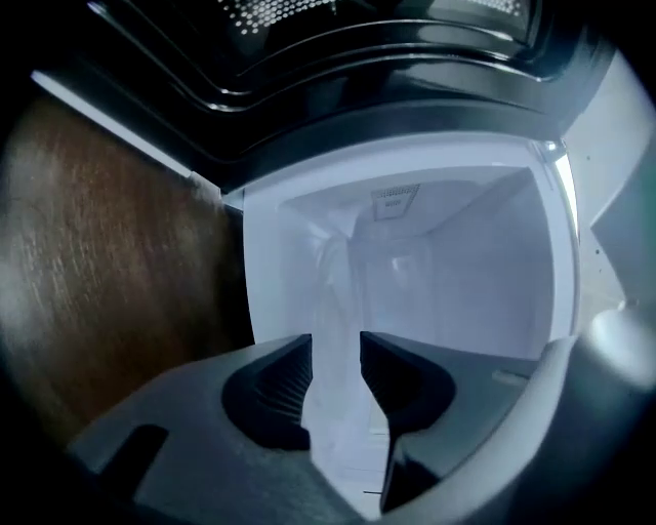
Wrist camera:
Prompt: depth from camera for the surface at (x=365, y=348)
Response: 8.9 centimeters

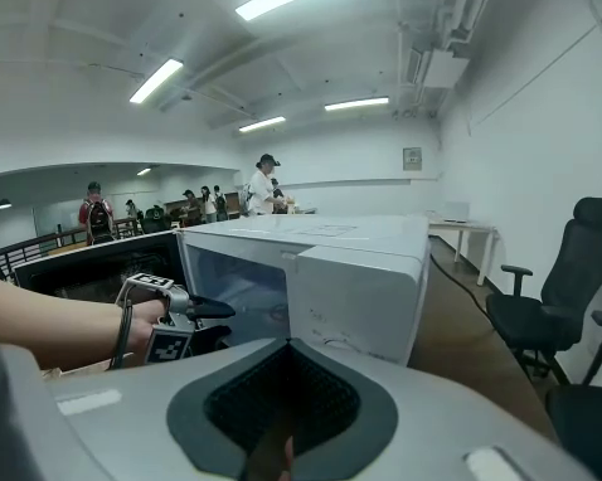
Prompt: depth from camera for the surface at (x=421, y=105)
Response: 351.2 centimeters

